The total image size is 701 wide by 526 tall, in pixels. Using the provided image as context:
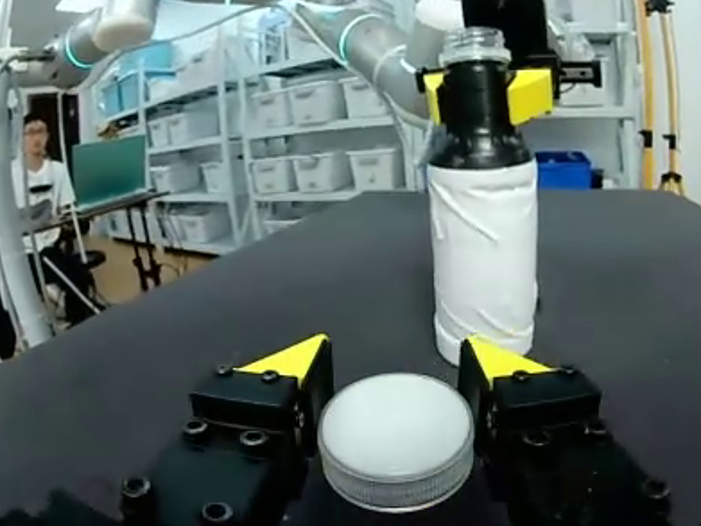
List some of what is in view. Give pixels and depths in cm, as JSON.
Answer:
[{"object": "white cap", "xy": [397, 442], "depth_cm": 8.2}]

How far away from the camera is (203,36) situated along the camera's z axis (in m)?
2.680

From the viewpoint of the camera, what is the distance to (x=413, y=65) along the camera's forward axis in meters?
0.421

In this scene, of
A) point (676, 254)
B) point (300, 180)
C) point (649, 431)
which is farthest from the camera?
point (300, 180)

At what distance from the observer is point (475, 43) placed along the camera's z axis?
161 mm

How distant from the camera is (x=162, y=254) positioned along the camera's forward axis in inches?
123.37

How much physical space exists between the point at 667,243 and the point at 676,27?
2253mm

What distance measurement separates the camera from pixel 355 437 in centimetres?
8.6

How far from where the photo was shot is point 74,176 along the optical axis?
1.139 meters

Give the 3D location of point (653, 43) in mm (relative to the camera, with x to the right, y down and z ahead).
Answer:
(1695, -1187, 1344)

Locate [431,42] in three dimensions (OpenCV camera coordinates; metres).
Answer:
(0.090, -0.258, 0.383)

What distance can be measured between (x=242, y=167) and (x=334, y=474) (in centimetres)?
278.3

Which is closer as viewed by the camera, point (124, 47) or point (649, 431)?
point (649, 431)

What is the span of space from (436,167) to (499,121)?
0.136 feet

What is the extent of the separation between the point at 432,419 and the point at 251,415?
0.043m

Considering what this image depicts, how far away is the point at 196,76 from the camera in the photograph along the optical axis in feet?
8.214

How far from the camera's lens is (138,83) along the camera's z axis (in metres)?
2.814

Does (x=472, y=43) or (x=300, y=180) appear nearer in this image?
(x=472, y=43)
